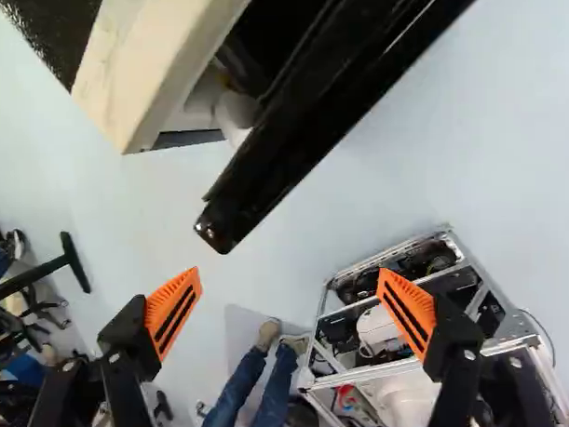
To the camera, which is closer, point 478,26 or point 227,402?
point 478,26

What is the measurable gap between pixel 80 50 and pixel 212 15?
0.286 feet

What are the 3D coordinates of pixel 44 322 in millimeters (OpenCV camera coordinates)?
(-3000, 1359, 2698)

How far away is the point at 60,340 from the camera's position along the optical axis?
9.021ft

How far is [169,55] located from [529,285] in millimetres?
1257

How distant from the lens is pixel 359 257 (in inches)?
39.26

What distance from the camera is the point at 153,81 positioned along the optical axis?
12.4cm

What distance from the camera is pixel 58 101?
4.099 ft

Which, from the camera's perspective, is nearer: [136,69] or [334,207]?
[136,69]

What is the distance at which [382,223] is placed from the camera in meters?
0.909

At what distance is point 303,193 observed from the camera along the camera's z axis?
98.1 cm

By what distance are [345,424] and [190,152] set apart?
1225 millimetres

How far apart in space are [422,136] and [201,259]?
123.8 cm

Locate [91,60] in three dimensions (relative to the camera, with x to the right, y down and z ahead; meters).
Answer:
(-0.111, -0.088, 0.132)

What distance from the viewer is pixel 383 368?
47.7 centimetres

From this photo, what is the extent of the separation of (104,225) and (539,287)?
2.304 m

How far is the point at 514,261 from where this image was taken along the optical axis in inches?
30.93

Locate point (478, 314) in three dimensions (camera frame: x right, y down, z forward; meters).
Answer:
(0.425, 0.222, 0.458)

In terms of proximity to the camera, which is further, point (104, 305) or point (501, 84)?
point (104, 305)

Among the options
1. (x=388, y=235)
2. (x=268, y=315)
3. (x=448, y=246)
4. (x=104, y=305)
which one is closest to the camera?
(x=448, y=246)

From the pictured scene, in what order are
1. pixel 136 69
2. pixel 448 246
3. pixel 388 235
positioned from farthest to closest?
pixel 388 235, pixel 448 246, pixel 136 69

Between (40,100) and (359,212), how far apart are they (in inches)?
73.34

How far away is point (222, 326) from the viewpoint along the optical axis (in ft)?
4.946
